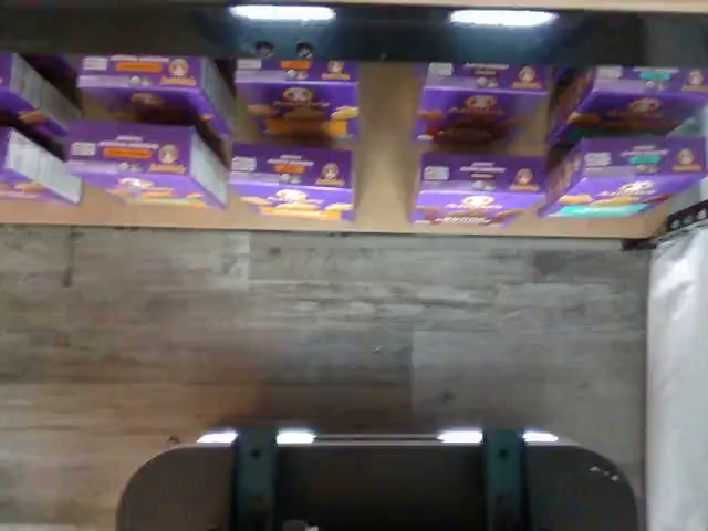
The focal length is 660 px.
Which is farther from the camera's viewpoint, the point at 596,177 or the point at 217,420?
the point at 217,420

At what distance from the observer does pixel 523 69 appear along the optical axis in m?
0.756

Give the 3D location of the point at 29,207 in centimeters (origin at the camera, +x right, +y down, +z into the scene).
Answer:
(-47.6, -10.0, 95.8)

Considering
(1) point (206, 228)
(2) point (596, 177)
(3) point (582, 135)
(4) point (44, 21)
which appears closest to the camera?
(4) point (44, 21)

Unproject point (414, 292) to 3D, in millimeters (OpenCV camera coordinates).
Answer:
(77, 23, 1005)

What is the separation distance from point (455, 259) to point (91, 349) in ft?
1.852

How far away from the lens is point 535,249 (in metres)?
1.009

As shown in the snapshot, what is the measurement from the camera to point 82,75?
75.8cm

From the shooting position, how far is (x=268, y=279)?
101.0 centimetres

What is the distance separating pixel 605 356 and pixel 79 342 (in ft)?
2.582

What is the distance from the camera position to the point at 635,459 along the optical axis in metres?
0.979

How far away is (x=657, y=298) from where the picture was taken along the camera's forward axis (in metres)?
0.964

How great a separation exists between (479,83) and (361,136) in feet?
0.784

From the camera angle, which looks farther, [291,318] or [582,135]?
[291,318]

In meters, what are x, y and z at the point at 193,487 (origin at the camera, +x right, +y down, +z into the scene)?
(-0.167, 0.205, 0.657)

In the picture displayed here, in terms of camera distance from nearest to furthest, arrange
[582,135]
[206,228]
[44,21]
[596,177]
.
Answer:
[44,21]
[596,177]
[582,135]
[206,228]

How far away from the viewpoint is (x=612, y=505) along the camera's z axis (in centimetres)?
64.9

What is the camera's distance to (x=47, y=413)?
3.287 feet

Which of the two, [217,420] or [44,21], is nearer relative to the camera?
[44,21]

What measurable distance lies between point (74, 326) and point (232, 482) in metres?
0.507

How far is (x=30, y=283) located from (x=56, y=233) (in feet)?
0.279

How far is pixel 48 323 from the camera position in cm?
101.4

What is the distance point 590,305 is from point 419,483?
0.474m
